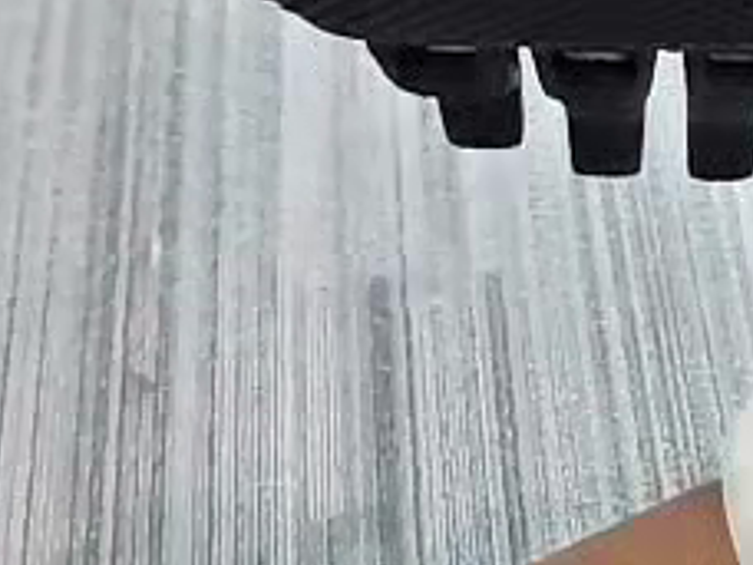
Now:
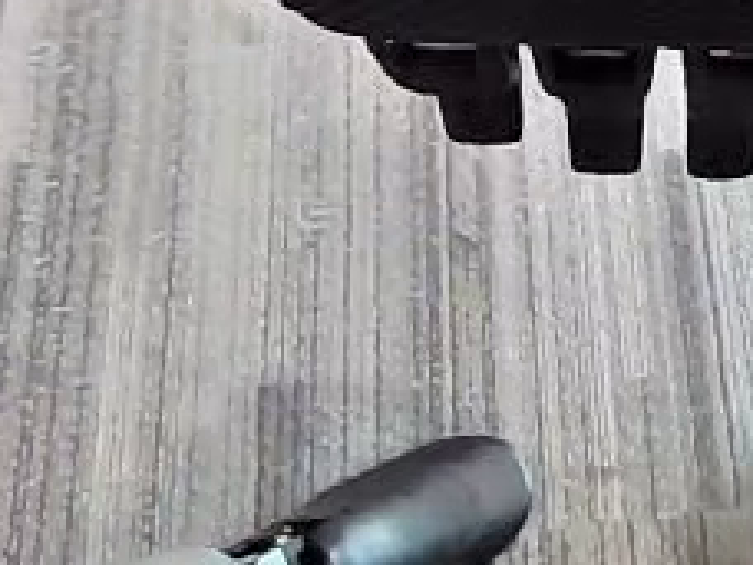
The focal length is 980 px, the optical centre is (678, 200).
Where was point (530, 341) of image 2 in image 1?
[206, 488]
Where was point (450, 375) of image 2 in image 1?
[111, 528]
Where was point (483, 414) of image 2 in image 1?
out of view
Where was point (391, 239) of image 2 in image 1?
[56, 383]
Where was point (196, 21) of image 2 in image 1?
out of view
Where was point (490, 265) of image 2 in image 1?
[167, 406]
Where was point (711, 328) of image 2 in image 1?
[408, 465]
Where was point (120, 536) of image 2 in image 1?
out of view
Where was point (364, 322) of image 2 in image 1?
[17, 474]
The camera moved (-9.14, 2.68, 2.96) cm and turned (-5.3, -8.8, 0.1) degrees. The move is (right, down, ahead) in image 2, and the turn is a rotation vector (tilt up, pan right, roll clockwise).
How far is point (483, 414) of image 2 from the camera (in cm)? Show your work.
Match in image 1: out of view, so can't triangulate
Estimated depth ≈ 56.4 cm
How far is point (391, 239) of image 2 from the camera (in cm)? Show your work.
Match in image 1: (56, 383)
Lens distortion: small
With the camera's turn undone = (56, 383) rotated by (5.3, 8.8, -0.1) degrees = (256, 281)
Shift in x = 256 − 391 = -135 px
Pixels from centre = 256 − 678 = -422 px
Depth = (focal length × move right − pixels from centre × move ahead) ÷ shift = (980 × (-9.14) − (-422) × 2.96) ÷ (-135) = (-8957.2 − (-1249.12)) ÷ (-135) = -7708.08 ÷ (-135) = 57.1 cm
